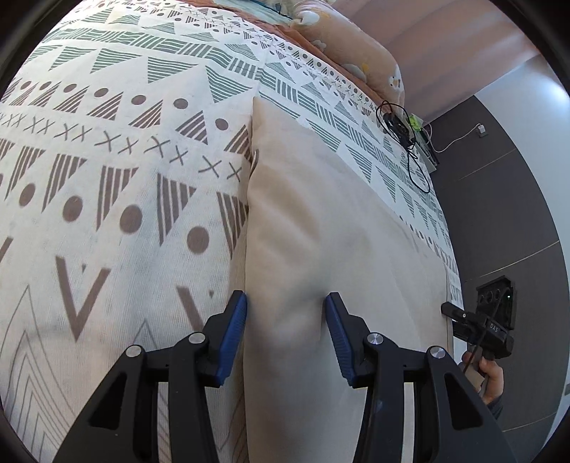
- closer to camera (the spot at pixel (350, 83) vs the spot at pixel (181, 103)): the spot at pixel (181, 103)
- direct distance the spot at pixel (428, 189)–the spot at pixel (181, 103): 25.1 inches
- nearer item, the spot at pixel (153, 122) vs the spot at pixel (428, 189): the spot at pixel (153, 122)
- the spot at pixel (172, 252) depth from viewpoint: 4.3 inches
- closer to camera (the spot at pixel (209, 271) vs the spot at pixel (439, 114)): the spot at pixel (209, 271)
